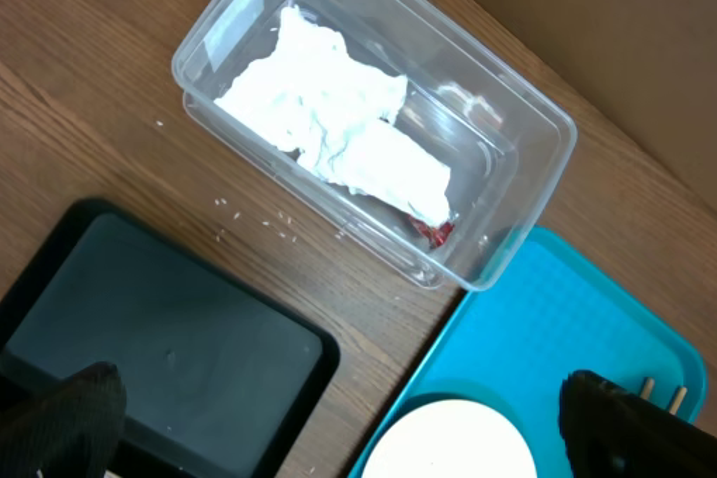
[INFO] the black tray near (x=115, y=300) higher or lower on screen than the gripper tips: higher
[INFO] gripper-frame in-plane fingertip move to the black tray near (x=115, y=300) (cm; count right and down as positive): (-21, 17)
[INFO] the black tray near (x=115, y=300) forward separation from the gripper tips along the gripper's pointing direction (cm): 27
